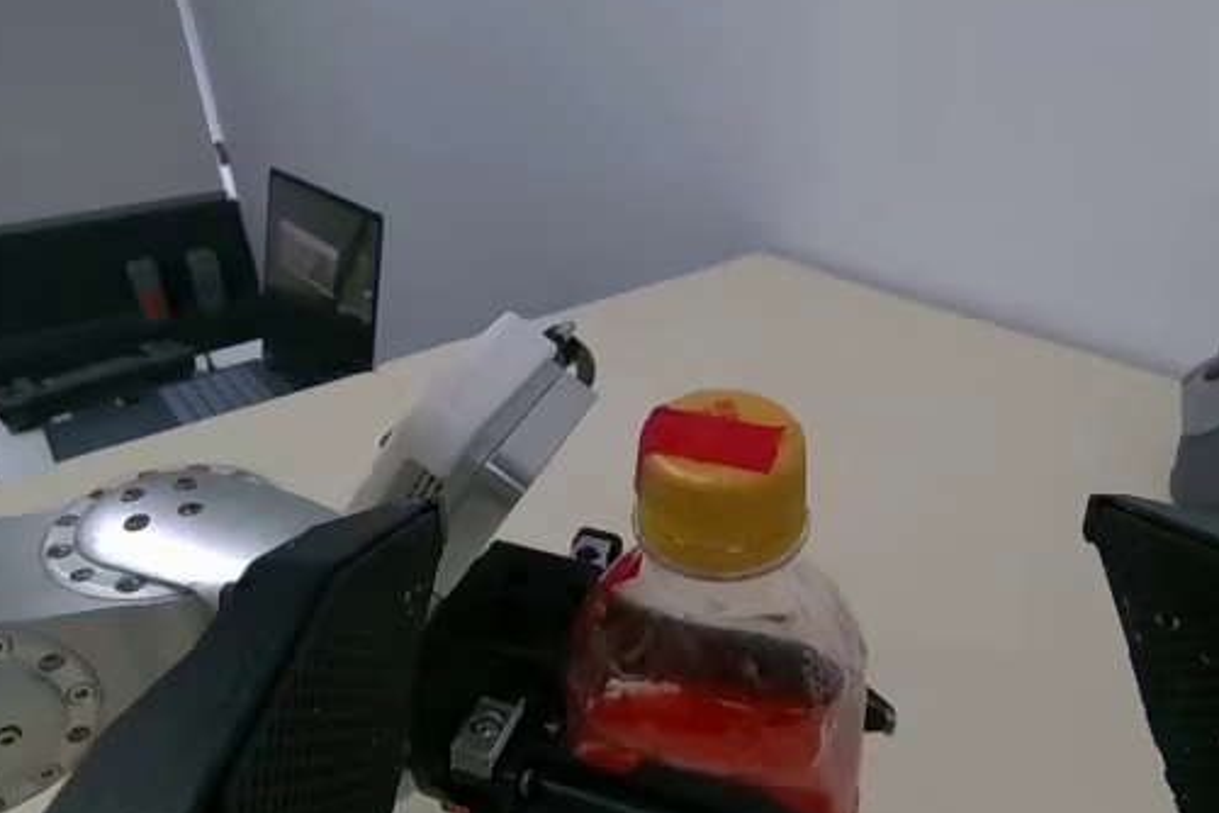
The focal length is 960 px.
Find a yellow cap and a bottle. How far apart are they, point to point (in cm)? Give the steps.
Yellow cap: at (723, 453), depth ~ 16.3 cm
Bottle: at (718, 660), depth ~ 17.9 cm
Gap across the image ~ 3.9 cm
Depth gap = 17.9 - 16.3 = 1.6 cm
Straight-line distance = sqrt(gap across the image**2 + depth gap**2) = sqrt(3.9**2 + 1.6**2) = 4.2 cm
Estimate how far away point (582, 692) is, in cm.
18.9
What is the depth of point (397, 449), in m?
0.168
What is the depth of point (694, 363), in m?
0.684
